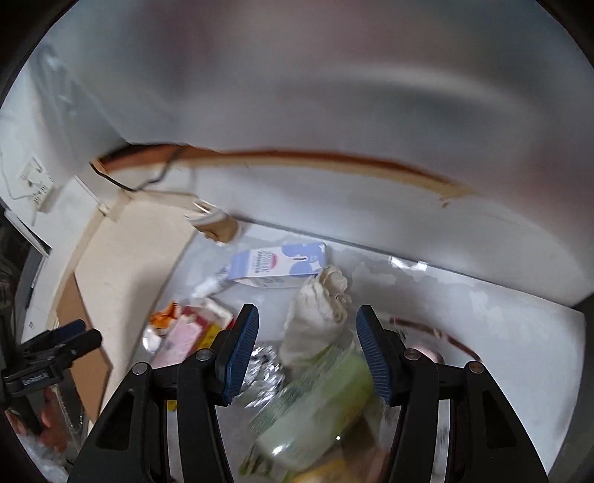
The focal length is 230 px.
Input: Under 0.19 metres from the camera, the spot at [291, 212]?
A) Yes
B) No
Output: B
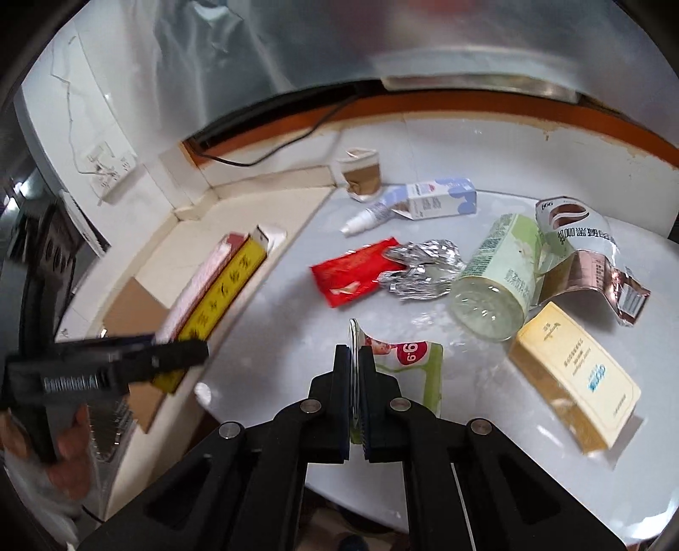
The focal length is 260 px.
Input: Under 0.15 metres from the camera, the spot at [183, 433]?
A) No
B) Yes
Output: A
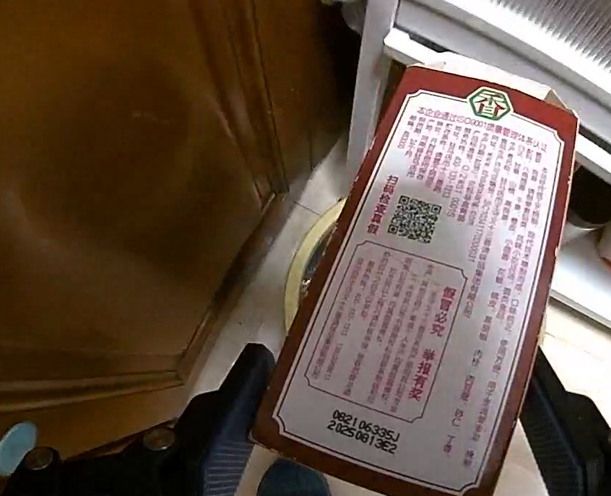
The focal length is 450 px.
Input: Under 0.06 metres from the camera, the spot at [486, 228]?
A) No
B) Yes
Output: A
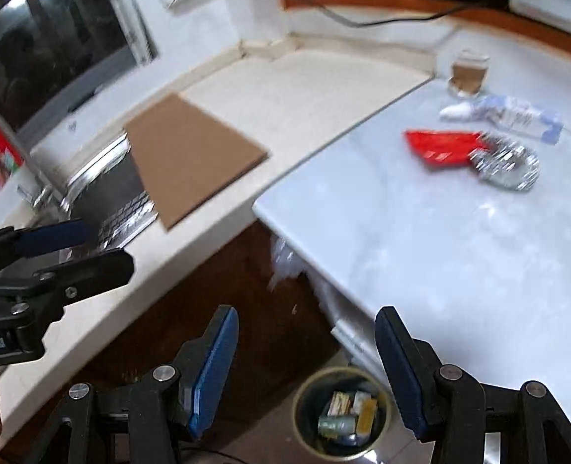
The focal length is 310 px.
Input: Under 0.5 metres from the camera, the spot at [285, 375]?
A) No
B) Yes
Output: A
